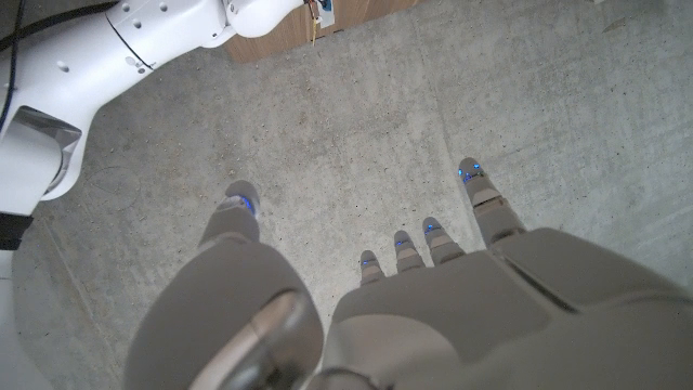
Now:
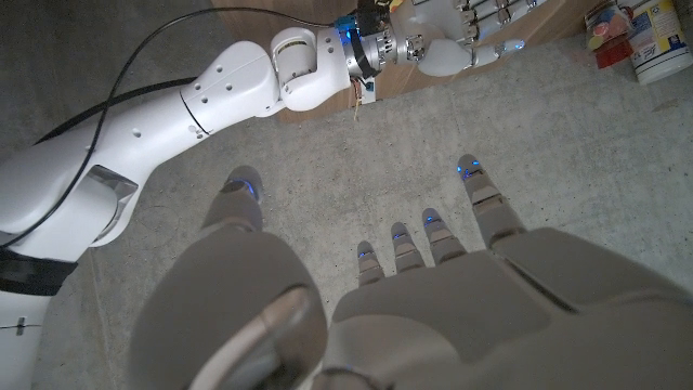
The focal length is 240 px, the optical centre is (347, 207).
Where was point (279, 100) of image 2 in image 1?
[227, 25]
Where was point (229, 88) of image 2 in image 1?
[163, 8]
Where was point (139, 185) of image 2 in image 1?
[82, 131]
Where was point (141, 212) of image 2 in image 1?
[94, 175]
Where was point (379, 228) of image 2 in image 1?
[350, 169]
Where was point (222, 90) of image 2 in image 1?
[156, 11]
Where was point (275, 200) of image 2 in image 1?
[241, 150]
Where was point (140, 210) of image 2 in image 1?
[92, 173]
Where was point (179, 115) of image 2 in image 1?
[110, 44]
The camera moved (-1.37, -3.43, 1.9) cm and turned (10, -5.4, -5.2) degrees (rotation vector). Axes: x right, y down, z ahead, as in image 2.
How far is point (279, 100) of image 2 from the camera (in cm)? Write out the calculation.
Same point in image 1: (227, 25)
Lens distortion: small, but non-square pixels can throw off triangulation
Depth by eye ≈ 35.7 cm
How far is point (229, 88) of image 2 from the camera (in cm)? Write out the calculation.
Same point in image 1: (163, 8)
Lens distortion: small, but non-square pixels can throw off triangulation
Depth by eye ≈ 31.0 cm
